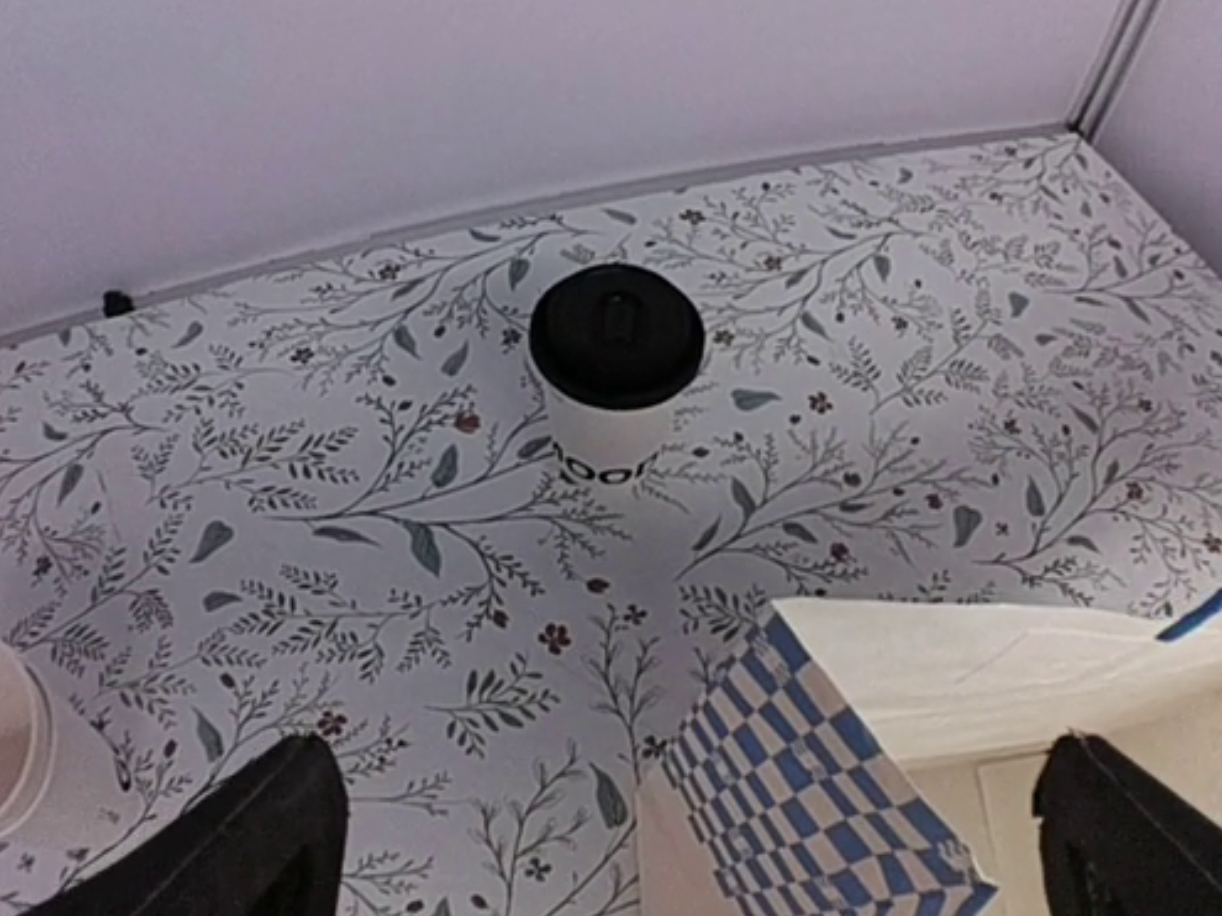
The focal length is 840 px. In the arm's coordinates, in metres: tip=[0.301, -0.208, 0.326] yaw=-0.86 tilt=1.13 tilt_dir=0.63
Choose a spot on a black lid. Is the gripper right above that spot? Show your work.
Black lid: pixel (615, 337)
Where the gripper would land: (582, 903)
Error right in the image ≈ -0.005 m (measured parallel to the ground, though from here the point appears right of the landing spot)
Error up in the image ≈ 0.252 m
Image right, in the arm's axes = (cos(yaw), sin(yaw)) = (cos(-0.86), sin(-0.86)) = (0.652, -0.758)
Image up, in the arm's axes = (-sin(yaw), cos(yaw)) = (0.758, 0.652)
Move = error right * image right + error up * image up = -0.005 * (0.652, -0.758) + 0.252 * (0.758, 0.652) = (0.188, 0.168) m
Target = tip + move = (0.301, -0.208) + (0.188, 0.168) = (0.489, -0.040) m
Length of the move = sqrt(0.188^2 + 0.168^2) = 0.252 m
Lined up (within 0.02 m)? 0.252 >= 0.02, so no
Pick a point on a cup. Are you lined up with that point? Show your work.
Cup: pixel (35, 788)
Where the gripper would land: (582, 903)
Error right in the image ≈ -0.225 m
Error up in the image ≈ -0.001 m
Image right, in the arm's axes = (cos(yaw), sin(yaw)) = (cos(-0.86), sin(-0.86)) = (0.652, -0.758)
Image up, in the arm's axes = (-sin(yaw), cos(yaw)) = (0.758, 0.652)
Move = error right * image right + error up * image up = -0.225 * (0.652, -0.758) + (-0.001) * (0.758, 0.652) = (-0.147, 0.170) m
Target = tip + move = (0.301, -0.208) + (-0.147, 0.170) = (0.154, -0.038) m
Length of the move = sqrt((-0.147)^2 + 0.170^2) = 0.225 m
Lined up (within 0.02 m)? 0.225 >= 0.02, so no
